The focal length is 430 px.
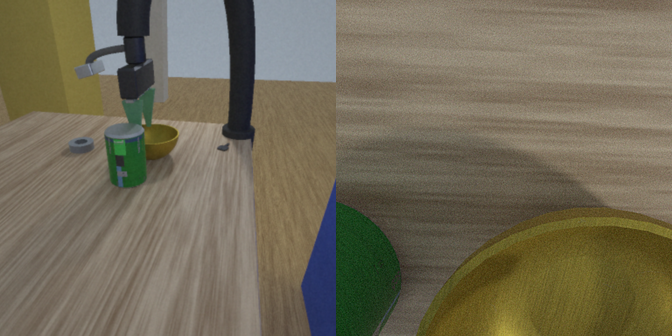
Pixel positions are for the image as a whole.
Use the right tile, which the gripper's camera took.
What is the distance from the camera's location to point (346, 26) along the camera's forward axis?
0.18 meters

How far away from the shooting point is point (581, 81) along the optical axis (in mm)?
178

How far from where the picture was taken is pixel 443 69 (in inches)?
7.17

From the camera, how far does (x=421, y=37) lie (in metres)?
0.18

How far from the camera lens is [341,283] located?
0.16 meters

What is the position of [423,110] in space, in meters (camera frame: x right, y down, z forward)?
(-0.034, -0.024, 0.188)

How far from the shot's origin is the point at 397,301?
0.678 ft

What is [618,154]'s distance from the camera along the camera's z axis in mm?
184

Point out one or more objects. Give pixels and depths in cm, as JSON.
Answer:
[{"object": "bowl", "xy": [595, 287], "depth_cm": 19.8}]

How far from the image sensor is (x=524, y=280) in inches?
7.84

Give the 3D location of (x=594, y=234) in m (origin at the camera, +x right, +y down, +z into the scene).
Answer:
(0.040, 0.029, 0.185)
